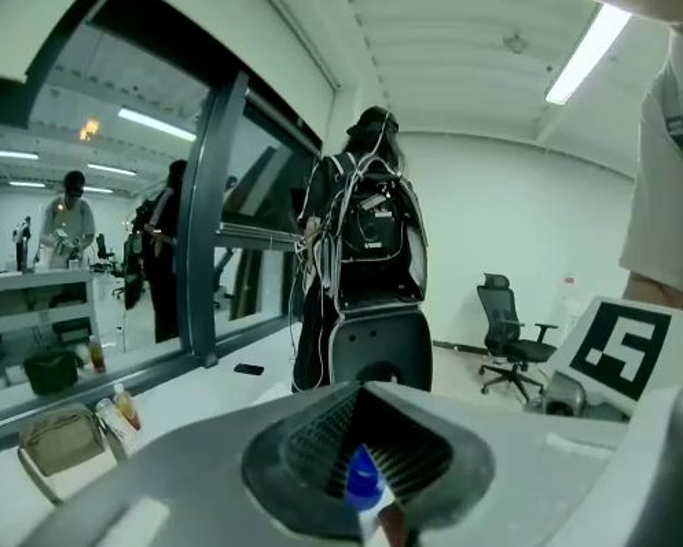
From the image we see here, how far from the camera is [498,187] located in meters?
1.884

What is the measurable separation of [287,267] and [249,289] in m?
0.421

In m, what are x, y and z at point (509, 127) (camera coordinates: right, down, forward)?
(1.899, -1.725, 1.668)

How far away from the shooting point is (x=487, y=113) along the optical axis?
1667 millimetres

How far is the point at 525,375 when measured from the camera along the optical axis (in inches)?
55.99

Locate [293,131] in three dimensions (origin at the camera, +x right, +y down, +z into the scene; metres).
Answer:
(-0.341, -0.974, 1.256)

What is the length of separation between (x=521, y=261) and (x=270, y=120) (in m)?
2.675

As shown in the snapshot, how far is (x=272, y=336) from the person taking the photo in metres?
1.463

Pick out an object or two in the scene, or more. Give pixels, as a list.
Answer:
- blue cap [364, 476]

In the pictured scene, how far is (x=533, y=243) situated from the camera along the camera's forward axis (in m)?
1.760

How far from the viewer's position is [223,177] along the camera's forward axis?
2.941ft

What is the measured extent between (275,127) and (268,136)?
0.299 ft

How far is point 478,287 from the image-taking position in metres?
1.758

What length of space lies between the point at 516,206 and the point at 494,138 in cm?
86.7

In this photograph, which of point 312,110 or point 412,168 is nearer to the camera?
point 312,110

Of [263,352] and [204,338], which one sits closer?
[204,338]

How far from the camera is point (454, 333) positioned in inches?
85.58
